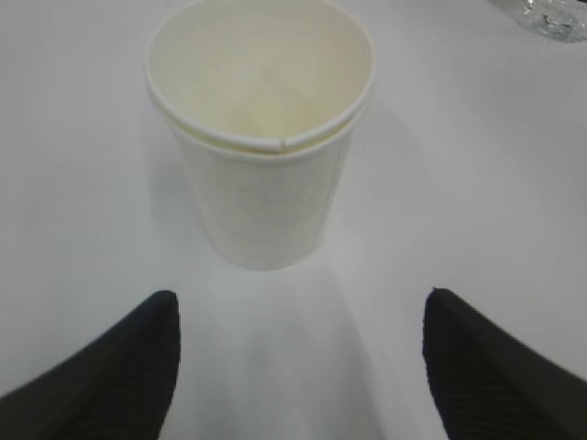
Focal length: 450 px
i need the depth for point 315,279
Use cm. Roughly is fine. Format: JSON
Answer: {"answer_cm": 19}
What's the distance from my viewpoint to point 322,292 in cm? Roughly is fine. Format: JSON
Answer: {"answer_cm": 18}
Distance of point 456,213 from the lens in cm? Roughly is fine. Format: JSON
Answer: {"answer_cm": 21}
Give me the range from the camera to point 498,349. Use cm. Roughly is fine. Format: JSON
Answer: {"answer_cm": 9}
Quick one: depth of point 400,227 in cm? Roughly is fine. Format: JSON
Answer: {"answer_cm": 20}
In this image, which is closer: point 503,425 or point 531,113? Format: JSON
Answer: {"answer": "point 503,425"}
